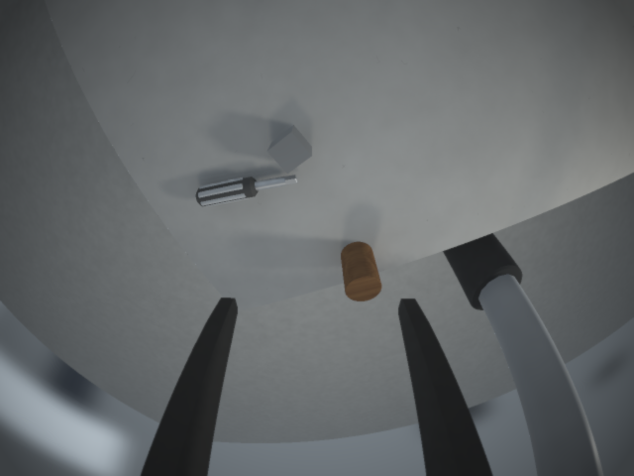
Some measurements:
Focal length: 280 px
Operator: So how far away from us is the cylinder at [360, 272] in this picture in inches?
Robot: 10.2 inches
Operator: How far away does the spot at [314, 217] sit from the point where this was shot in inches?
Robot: 11.0 inches
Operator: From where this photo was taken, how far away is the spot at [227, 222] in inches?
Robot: 11.1 inches
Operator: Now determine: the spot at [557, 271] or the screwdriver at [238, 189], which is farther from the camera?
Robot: The spot at [557, 271]
